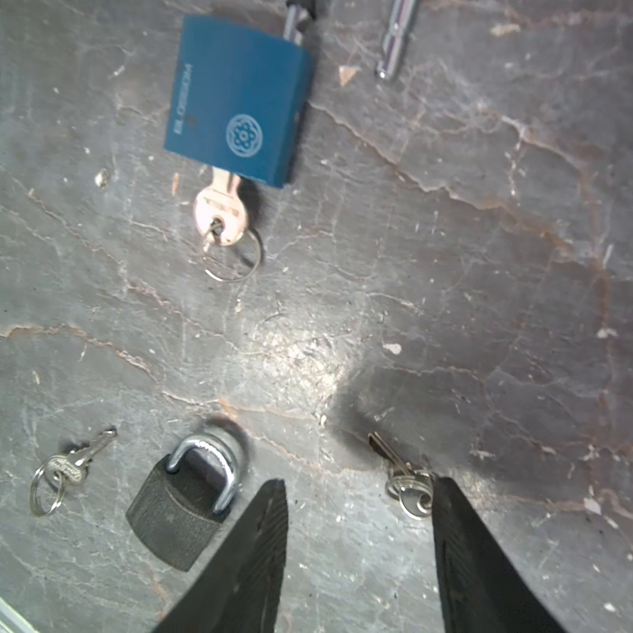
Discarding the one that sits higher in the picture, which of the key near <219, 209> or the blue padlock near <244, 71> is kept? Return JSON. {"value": "the key"}
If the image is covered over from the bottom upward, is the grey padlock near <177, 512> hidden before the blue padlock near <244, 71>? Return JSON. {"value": "yes"}
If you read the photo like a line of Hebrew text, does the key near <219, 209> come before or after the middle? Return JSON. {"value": "after"}
